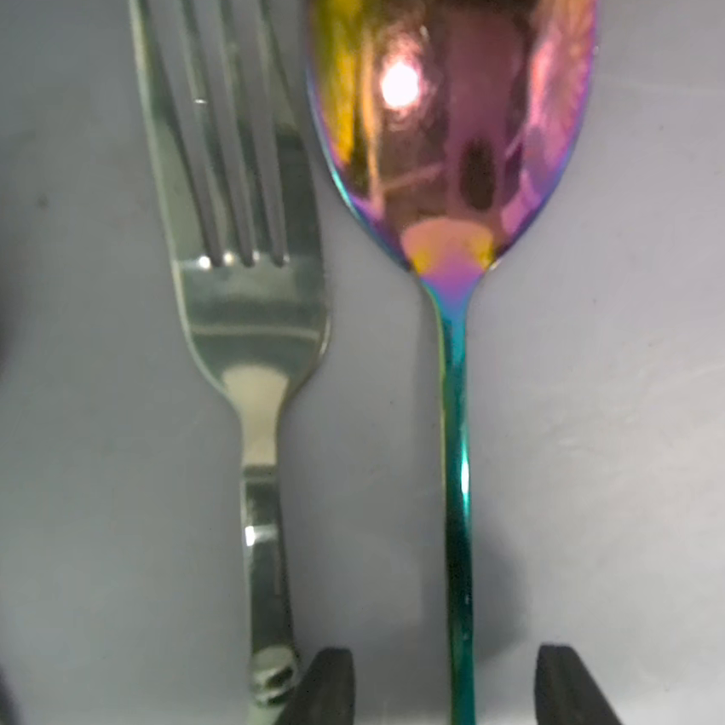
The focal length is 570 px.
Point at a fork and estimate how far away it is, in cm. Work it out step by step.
Pixel: (249, 268)
Opposite edges: (200, 367), (323, 346)
Apparent span = √((323 − 200)² + (367 − 346)²) = 125 px
True span ≈ 2.0 cm
Depth = focal length × true span ÷ apparent span = 570 × 2.0 ÷ 125 = 9.1 cm
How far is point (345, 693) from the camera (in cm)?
8.7
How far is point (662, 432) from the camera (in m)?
0.101
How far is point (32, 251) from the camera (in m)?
0.089
